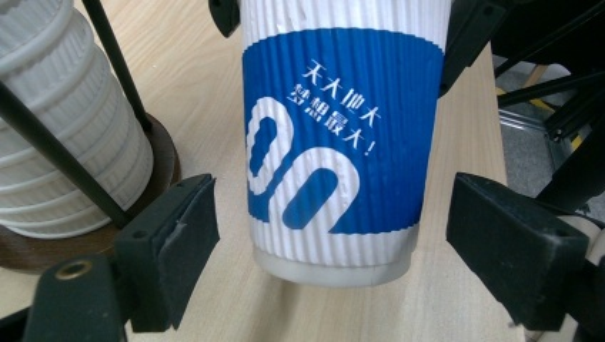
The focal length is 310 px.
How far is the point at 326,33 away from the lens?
0.243 feet

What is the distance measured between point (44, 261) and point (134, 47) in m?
0.18

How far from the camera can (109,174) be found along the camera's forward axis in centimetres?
13.7

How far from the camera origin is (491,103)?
0.885 ft

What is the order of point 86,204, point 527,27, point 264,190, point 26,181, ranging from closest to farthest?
point 264,190 < point 26,181 < point 86,204 < point 527,27

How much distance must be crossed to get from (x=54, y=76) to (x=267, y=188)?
79 millimetres

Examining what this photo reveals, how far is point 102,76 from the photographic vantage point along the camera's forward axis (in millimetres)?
122

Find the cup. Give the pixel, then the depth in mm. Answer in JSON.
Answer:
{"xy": [328, 143], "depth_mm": 78}

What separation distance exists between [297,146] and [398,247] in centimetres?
4.1

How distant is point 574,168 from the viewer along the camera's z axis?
0.40m

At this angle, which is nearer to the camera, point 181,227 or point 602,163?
point 181,227

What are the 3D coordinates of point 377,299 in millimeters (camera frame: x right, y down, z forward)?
(40, 68, 162)

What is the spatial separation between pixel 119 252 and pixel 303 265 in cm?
4.5

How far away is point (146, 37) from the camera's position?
10.08 inches

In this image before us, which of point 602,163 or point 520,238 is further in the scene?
point 602,163

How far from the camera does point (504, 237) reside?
0.07 metres

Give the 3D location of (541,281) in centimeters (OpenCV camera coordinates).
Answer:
(5.0, 2.3, 6.3)

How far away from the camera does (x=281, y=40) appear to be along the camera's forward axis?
7.8 cm
